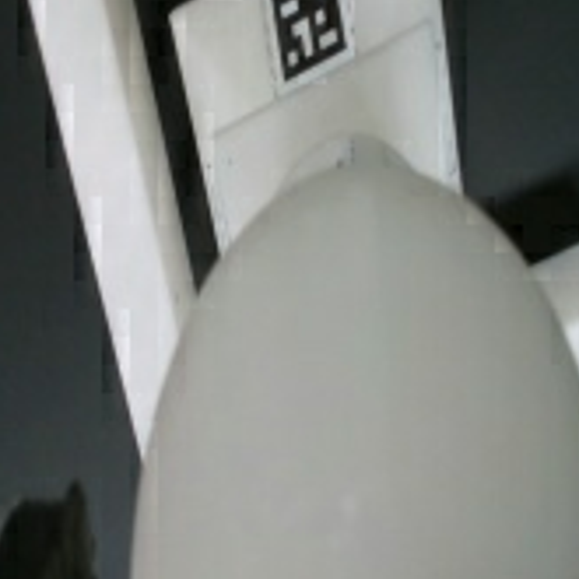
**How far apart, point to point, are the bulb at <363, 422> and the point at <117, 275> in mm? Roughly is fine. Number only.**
127

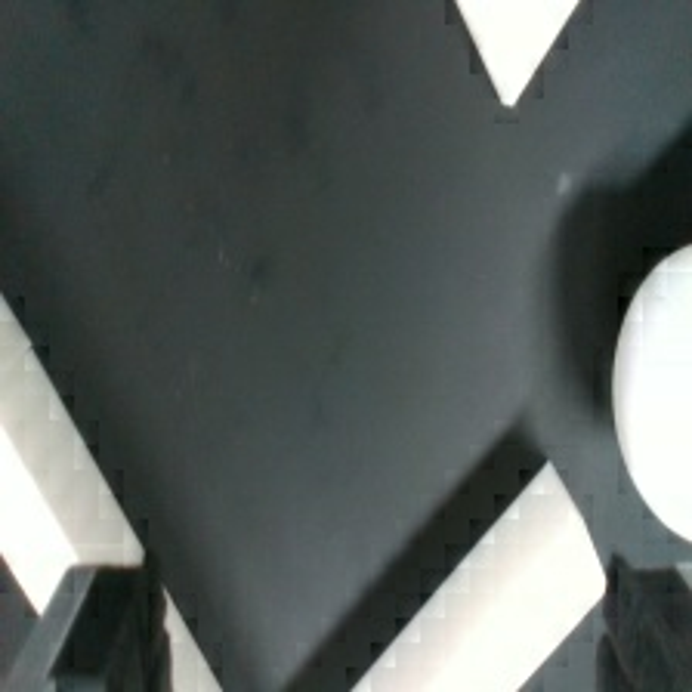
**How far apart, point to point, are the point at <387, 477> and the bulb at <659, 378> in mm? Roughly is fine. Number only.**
102

